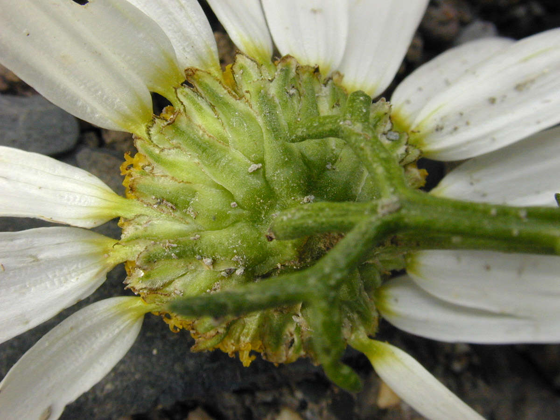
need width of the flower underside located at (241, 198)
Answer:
The flower underside located at (241, 198) is roughly 0.5 inches across.
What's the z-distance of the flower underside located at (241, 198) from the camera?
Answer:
Measured from the camera, the flower underside located at (241, 198) is 1.3 inches away.
